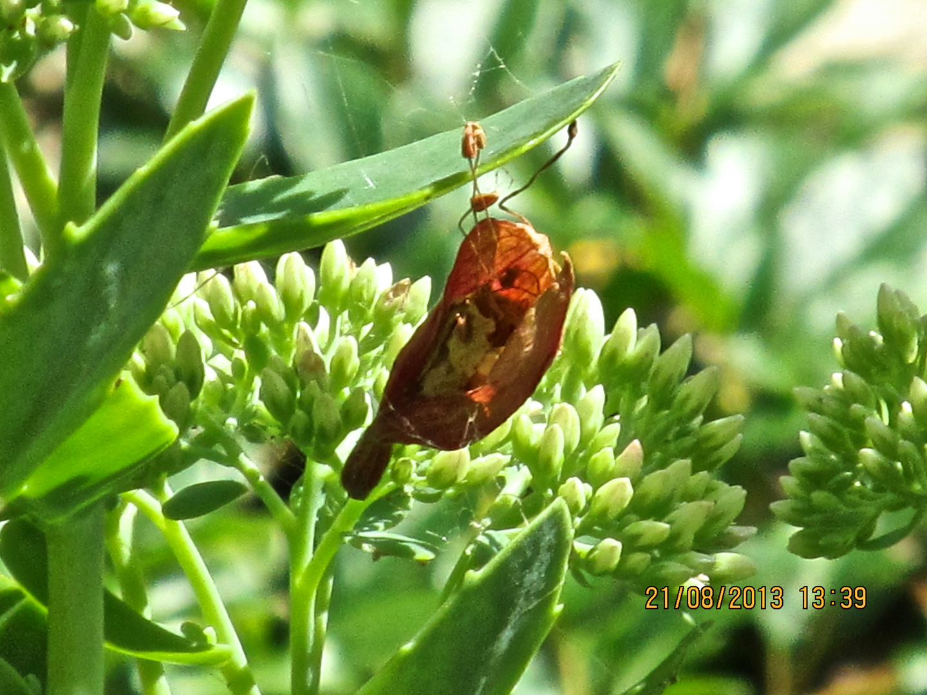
farther target (the spot at (806, 508), the spot at (335, 202))	spot at (806, 508)
range to the sedum flower bud at (334, 275) (cm)	21
the broad green leaf at (378, 180) ↔ the pale green bud at (584, 328) distance (cm)	4
